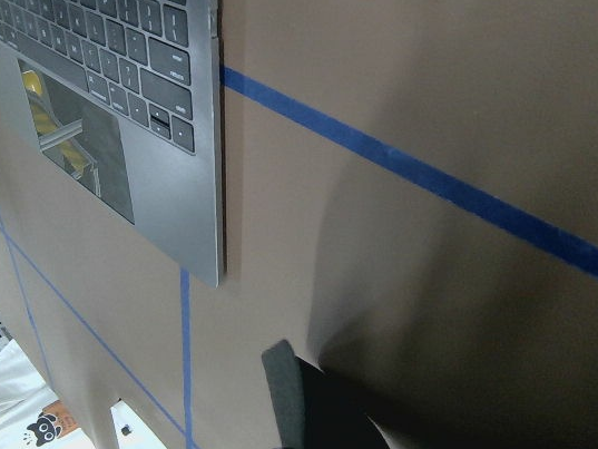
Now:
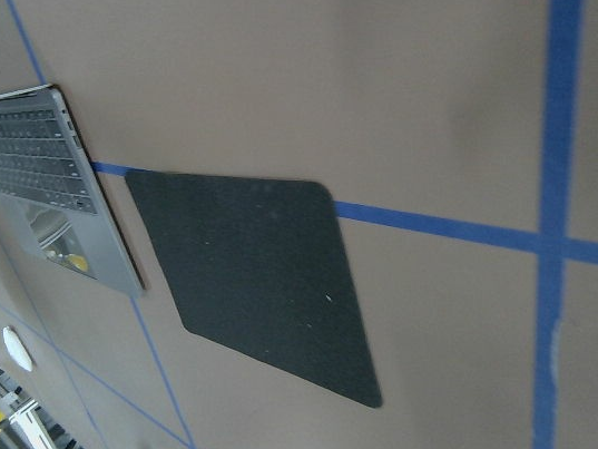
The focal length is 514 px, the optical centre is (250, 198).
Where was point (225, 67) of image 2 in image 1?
out of view
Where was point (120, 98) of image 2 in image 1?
out of view
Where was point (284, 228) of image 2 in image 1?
out of view
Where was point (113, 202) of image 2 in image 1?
[235, 147]
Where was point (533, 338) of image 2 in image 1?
out of view
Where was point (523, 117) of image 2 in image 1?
out of view
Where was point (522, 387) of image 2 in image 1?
out of view
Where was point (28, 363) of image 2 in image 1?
out of view
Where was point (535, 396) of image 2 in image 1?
out of view
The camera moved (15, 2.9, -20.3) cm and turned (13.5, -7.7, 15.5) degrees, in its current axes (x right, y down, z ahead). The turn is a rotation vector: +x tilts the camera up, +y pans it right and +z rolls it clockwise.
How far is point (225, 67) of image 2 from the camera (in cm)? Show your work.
Same point in image 1: out of view, so can't triangulate
Depth ≈ 27.7 cm
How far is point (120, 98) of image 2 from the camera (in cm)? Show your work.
Same point in image 1: out of view, so can't triangulate
Depth ≈ 36.5 cm
